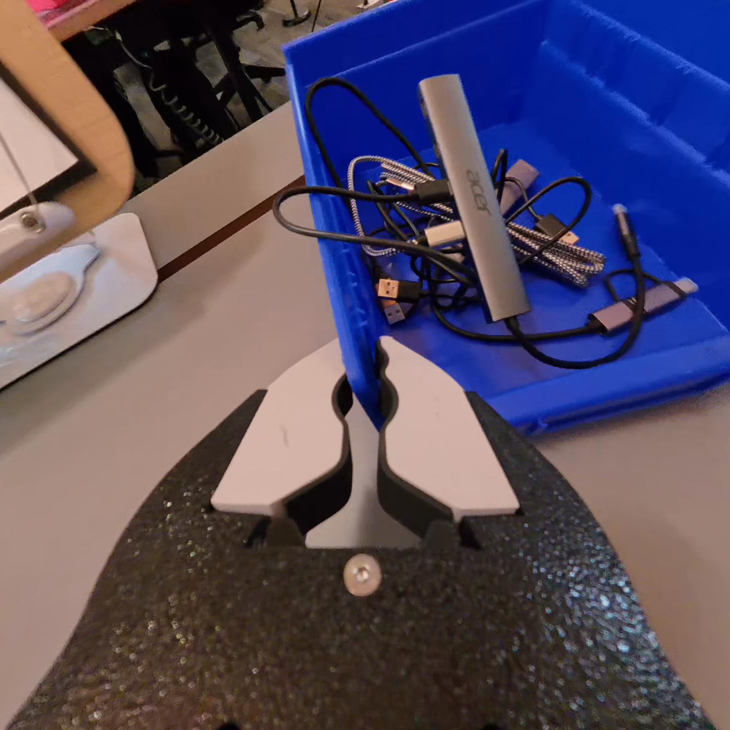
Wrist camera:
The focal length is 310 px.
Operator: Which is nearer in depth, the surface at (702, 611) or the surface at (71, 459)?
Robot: The surface at (702, 611)
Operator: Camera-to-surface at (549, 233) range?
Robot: ~204 millimeters
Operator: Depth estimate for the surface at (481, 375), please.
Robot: ~187 millimeters
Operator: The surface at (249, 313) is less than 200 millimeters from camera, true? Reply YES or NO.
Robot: NO
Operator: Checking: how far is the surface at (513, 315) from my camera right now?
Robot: ~143 millimeters
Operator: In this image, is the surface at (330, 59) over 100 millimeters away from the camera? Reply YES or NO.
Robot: YES
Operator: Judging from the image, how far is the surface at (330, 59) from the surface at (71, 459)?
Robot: ~356 millimeters
